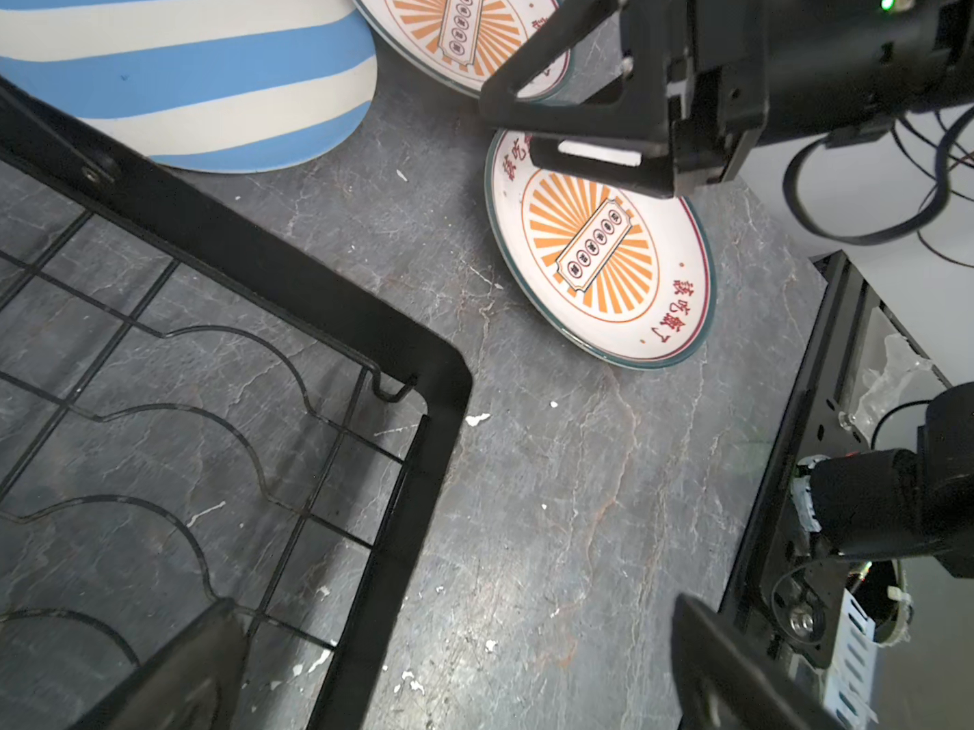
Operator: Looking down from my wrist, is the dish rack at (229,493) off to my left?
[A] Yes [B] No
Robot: [A] Yes
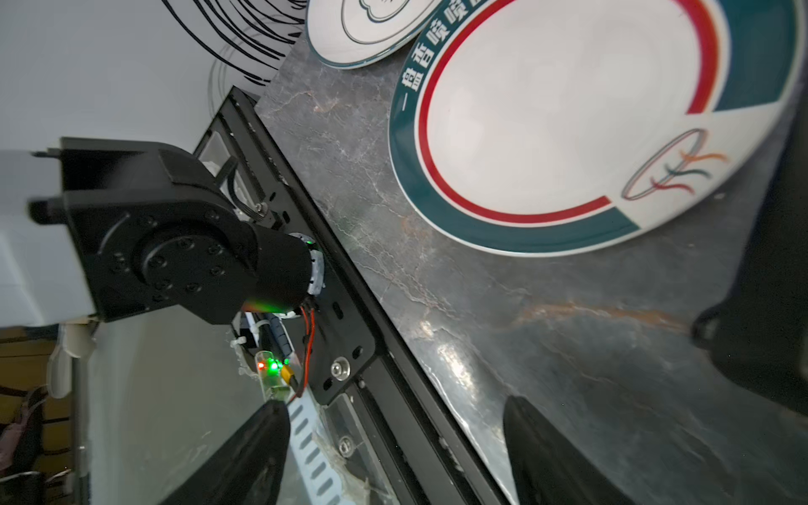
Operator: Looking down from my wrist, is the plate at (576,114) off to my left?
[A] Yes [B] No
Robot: [B] No
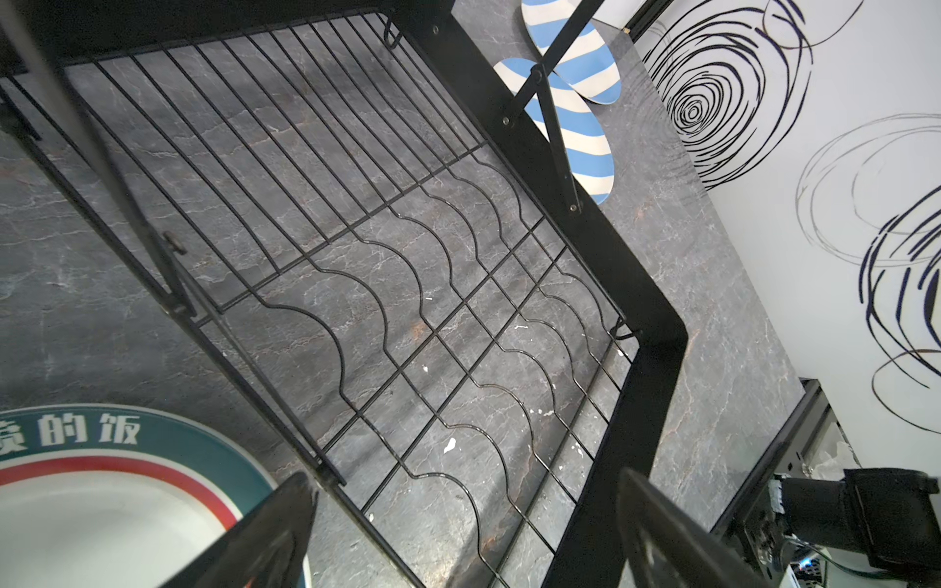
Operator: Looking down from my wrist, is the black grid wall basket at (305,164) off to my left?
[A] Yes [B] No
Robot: [A] Yes
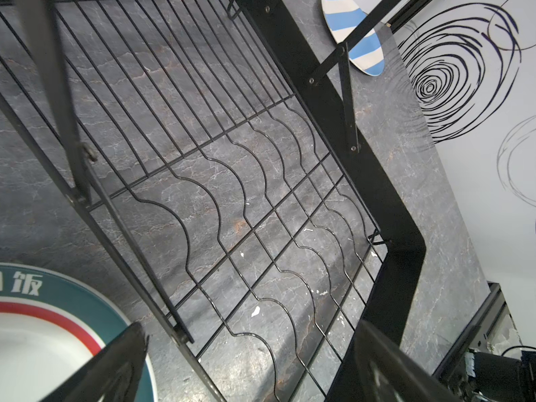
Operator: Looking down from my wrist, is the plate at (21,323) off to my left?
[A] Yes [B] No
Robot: [A] Yes
